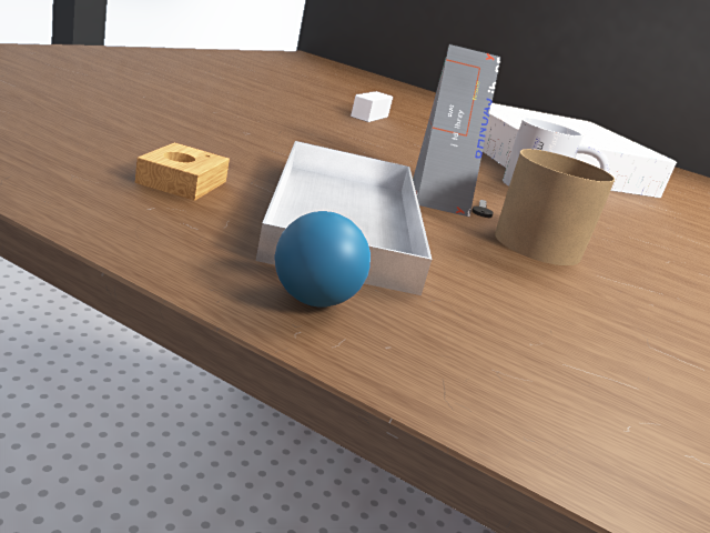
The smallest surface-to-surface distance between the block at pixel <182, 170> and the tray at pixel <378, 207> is 4.8 cm.
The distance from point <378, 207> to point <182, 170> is 17.7 cm.
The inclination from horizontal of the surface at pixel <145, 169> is 90°.
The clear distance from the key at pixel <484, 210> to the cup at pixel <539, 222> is 2.3 cm.
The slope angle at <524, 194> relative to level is 89°.
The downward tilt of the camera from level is 24°.
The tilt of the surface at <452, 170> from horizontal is 59°.
